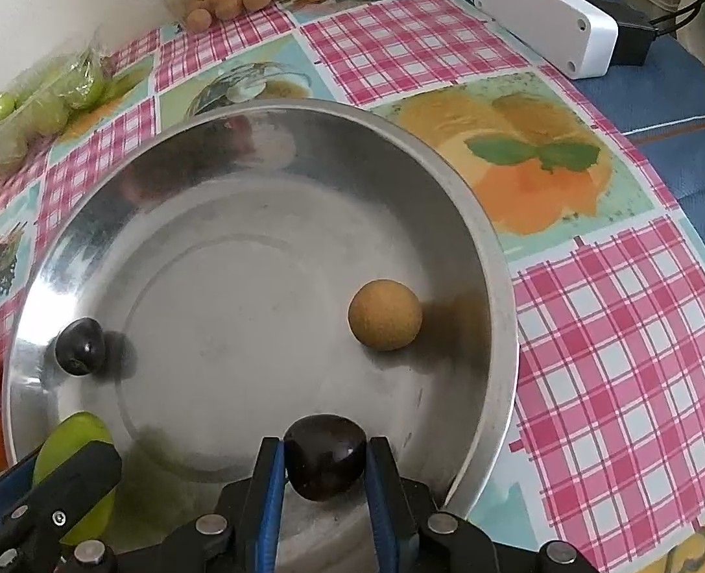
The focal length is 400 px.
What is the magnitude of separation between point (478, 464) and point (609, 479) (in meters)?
0.065

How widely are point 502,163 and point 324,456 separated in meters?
0.152

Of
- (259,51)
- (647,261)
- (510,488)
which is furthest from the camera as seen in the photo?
(259,51)

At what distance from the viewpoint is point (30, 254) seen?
22.7 centimetres

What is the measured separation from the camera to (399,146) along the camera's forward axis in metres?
0.149

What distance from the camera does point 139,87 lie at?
27.9 cm

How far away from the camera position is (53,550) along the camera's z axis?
0.072 metres

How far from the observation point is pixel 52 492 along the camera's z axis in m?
0.086

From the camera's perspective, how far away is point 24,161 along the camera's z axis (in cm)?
29.8

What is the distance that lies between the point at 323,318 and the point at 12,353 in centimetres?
16.4

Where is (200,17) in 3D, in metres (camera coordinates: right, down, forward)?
(-0.135, -0.266, 0.299)

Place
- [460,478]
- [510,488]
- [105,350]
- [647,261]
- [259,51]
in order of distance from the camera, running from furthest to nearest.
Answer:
[259,51], [105,350], [647,261], [510,488], [460,478]

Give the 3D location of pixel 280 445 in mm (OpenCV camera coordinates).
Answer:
(-20, 45, 105)

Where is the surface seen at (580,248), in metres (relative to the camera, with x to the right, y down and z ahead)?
(0.097, -0.020, 0.151)

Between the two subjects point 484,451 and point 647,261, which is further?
point 647,261

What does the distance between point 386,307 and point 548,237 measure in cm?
8.1

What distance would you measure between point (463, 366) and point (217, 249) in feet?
0.410

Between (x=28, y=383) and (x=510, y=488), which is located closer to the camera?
(x=510, y=488)

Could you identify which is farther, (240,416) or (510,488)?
(240,416)

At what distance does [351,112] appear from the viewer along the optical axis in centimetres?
16.1

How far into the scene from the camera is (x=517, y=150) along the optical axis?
0.584 feet

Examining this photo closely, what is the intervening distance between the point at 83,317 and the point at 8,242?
170 mm

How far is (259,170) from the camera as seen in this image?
0.629 ft
